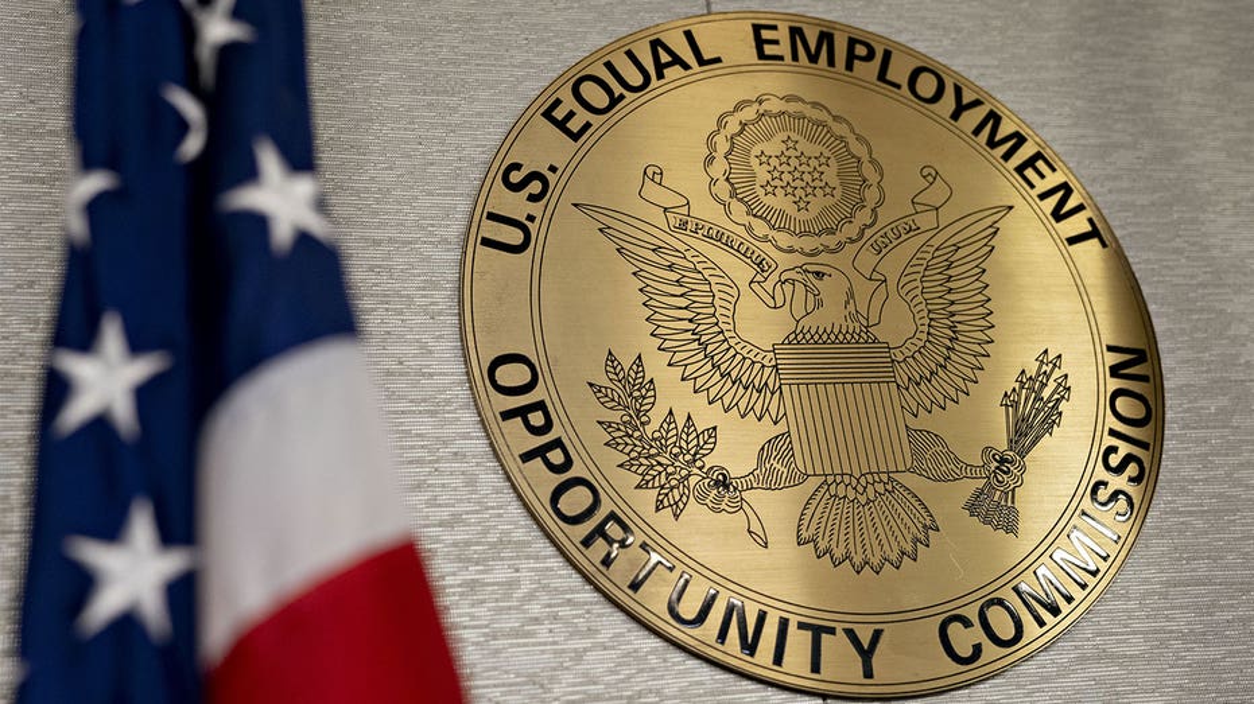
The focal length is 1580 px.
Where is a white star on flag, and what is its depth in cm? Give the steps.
Pixel: (129, 574)
Edge pixels: (94, 634), (151, 502)
Span in pixels = √((151 − 94)² + (634 − 502)²) = 144 px
Physical span ≈ 6.2 cm
Distance = focal length × physical span / span in pixels = 1580 × 6.2 / 144 = 68.0 cm
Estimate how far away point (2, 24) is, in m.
0.858
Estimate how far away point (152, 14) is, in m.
0.762
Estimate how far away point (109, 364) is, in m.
0.706
